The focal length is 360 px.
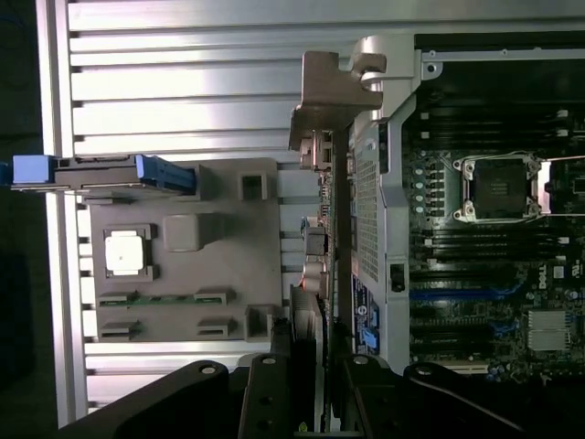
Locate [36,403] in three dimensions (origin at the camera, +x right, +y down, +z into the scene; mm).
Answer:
(-912, 642, 1270)

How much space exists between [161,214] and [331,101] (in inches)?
13.56

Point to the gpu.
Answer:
(335,238)

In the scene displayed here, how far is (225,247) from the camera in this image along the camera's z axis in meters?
0.416

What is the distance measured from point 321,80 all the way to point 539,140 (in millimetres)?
385

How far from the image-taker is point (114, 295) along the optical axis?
39.8 cm

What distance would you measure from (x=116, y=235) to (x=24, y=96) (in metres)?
1.214

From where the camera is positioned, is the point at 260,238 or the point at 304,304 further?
the point at 260,238

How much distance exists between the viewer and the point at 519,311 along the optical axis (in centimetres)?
40.0

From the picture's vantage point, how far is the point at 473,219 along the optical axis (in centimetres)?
39.7

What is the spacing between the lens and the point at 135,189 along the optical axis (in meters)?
0.295

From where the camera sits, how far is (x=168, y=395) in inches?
3.35

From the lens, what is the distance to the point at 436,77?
0.249 metres

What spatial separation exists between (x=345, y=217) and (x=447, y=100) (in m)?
0.163

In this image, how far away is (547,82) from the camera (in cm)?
31.3

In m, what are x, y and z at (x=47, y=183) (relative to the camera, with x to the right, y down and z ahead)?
(-0.181, -0.030, 0.264)

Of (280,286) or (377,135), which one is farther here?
(280,286)

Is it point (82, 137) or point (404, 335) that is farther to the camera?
point (82, 137)
